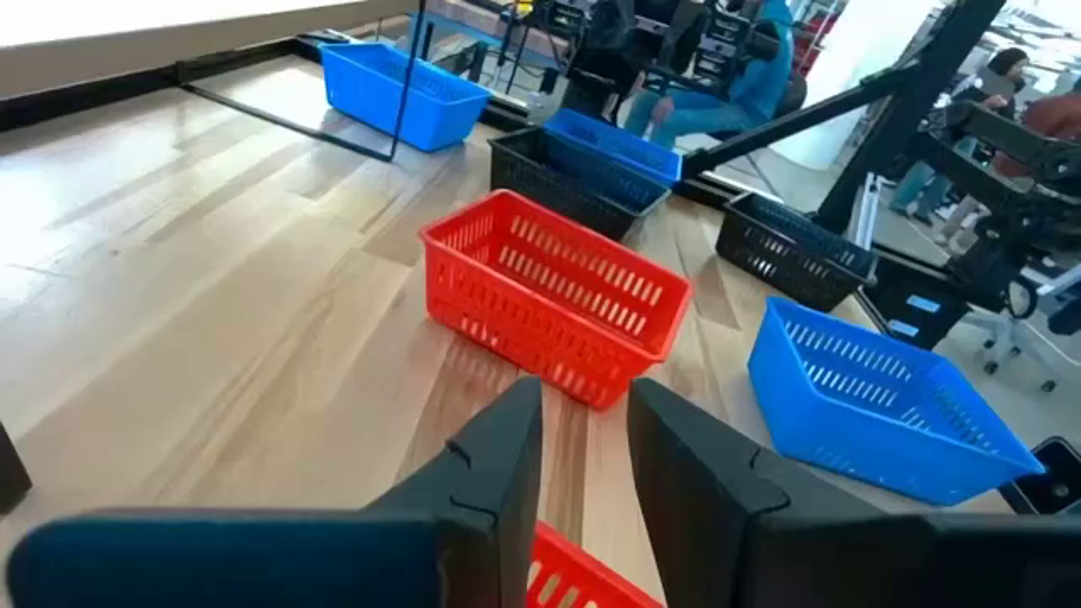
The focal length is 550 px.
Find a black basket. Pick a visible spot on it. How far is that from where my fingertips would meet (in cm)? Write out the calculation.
Where the fingertips would meet: pixel (595, 404), depth ≈ 11.0 cm
Black basket: pixel (786, 250), depth ≈ 56.3 cm
Ahead = object depth - fingertip depth = 56.3 - 11.0 = 45.3 cm
Right of the fingertips ≈ 23.9 cm
Down from the fingertips ≈ -7.9 cm
Straight-line distance = √(ahead² + right² + down²) = √(45.3² + 23.9² + (-7.9)²) = 51.8 cm
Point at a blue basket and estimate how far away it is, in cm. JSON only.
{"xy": [933, 439], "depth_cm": 31.9}
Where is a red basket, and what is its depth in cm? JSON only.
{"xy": [576, 277], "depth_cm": 39.9}
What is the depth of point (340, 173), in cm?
46.6
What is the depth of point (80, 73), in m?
0.155
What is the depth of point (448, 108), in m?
0.538
